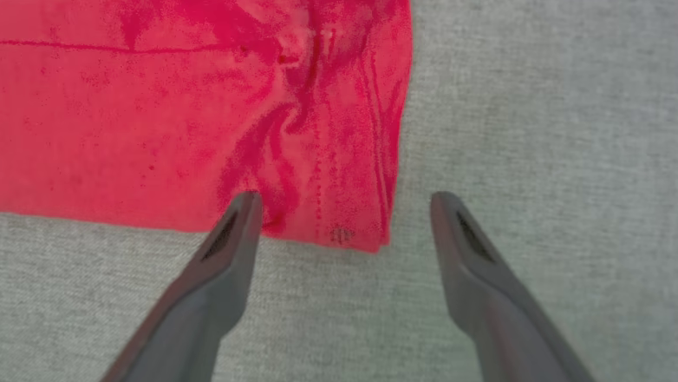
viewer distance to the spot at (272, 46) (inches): 5
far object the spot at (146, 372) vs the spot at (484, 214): spot at (484, 214)
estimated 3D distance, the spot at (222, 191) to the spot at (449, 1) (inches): 4
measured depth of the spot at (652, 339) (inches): 5
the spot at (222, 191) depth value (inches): 5
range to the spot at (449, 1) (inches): 5
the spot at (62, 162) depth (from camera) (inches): 5
